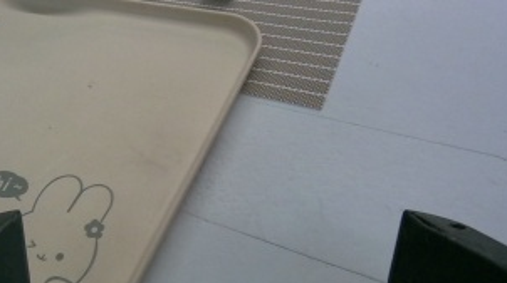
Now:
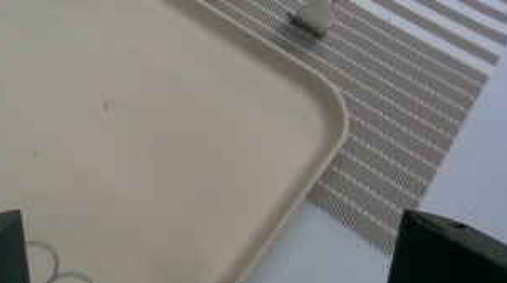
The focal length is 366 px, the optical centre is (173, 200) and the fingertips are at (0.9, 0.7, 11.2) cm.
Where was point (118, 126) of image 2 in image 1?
[101, 94]
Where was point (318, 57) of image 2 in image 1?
[234, 8]
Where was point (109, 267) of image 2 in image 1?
[117, 174]
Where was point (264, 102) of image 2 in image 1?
[200, 47]
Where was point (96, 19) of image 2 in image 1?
[69, 38]
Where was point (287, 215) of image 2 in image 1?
[228, 107]
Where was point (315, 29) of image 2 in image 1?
out of view
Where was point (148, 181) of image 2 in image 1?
[130, 118]
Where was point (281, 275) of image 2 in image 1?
[241, 145]
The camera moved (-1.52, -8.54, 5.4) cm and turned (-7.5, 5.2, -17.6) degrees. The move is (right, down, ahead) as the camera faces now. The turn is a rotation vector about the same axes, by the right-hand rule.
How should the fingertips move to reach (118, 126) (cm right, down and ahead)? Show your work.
In image 1: (101, 94)
Lens distortion: small
Without the rotation = (101, 94) rotated by (7.5, -5.2, 17.6) degrees = (108, 14)
Parallax in y = 14 - 126 = -112 px
Pixels from centre = 14 - 200 = -186 px
Depth = (focal length · move down - pixels from centre · move ahead) / parallax = (366 · (-8.54) - (-186) · 5.4) / (-112) = (-3125.64 - (-1004.4)) / (-112) = -2121.24 / (-112) = 18.9 cm
Right of the camera = (x - centre x) · depth / focal length = (118 - 173) · 18.9 / 366 = -2.8 cm
Down from the camera = (y - centre y) · depth / focal length = (126 - 200) · 18.9 / 366 = -3.8 cm
From the fingertips = (right, down, depth) - fingertips = (-2.8, -3.8, 18.9) - (0.9, 0.7, 11.2) = (-3.7, -4.5, 7.7) cm
Between the fingers? no
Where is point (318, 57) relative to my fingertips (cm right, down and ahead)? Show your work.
In image 1: (234, 8)
Lens distortion: small
Without the rotation = (234, 8) rotated by (7.5, -5.2, 17.6) degrees = (270, -28)
Parallax in y = -28 - 57 = -85 px
Pixels from centre = -28 - 200 = -228 px
Depth = (focal length · move down - pixels from centre · move ahead) / parallax = (366 · (-8.54) - (-228) · 5.4) / (-85) = (-3125.64 - (-1231.2)) / (-85) = -1894.44 / (-85) = 22.3 cm
Right of the camera = (x - centre x) · depth / focal length = (318 - 173) · 22.3 / 366 = 8.8 cm
Down from the camera = (y - centre y) · depth / focal length = (57 - 200) · 22.3 / 366 = -8.7 cm
From the fingertips = (right, down, depth) - fingertips = (8.8, -8.7, 22.3) - (0.9, 0.7, 11.2) = (7.9, -9.4, 11.1) cm
Between the fingers? no
